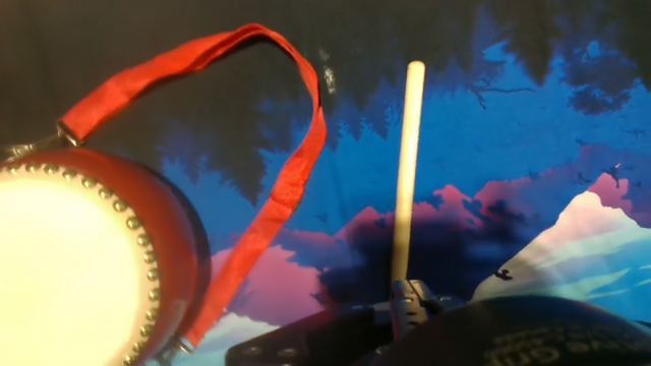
the stick at (408, 174) depth (from camera): 42.1 cm
range to the spot at pixel (617, 36): 41.2 cm
the stick at (408, 174)–the spot at pixel (34, 24) distance: 35.8 cm
depth order the drum at (61, 265) vs the spot at pixel (479, 215) - farther: the spot at pixel (479, 215)
